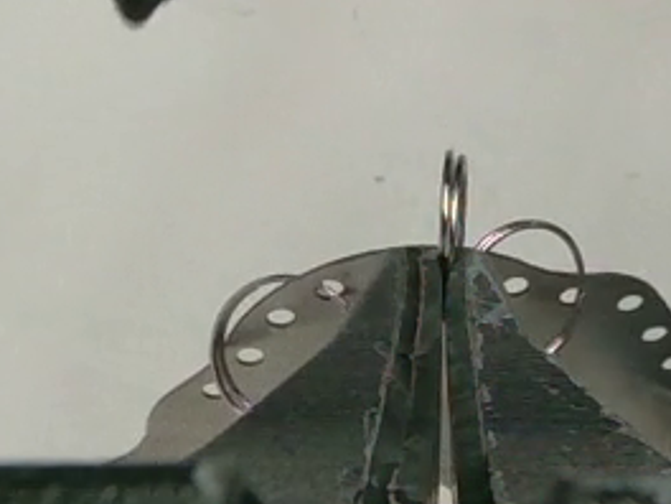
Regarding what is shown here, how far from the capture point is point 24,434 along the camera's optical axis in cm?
53.3

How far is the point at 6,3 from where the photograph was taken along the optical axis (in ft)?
2.35

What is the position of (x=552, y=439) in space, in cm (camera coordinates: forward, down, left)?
(8.3, 1.4, -1.6)

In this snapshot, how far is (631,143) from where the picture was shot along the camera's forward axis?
54.3cm

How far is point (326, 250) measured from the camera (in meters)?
0.55

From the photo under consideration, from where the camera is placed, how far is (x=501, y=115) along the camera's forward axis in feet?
1.88

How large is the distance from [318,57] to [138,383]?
0.21 m

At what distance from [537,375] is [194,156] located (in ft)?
1.70

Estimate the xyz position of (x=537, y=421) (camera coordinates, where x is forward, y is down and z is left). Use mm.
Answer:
(88, 13, -16)

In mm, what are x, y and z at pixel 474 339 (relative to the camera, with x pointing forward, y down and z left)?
(107, 8, -14)

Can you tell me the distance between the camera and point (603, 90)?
565 mm

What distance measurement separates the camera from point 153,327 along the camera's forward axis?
0.55 meters

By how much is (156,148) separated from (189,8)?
11.1cm

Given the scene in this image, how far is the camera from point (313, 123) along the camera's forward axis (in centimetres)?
59.9

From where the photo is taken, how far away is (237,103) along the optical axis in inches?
24.45
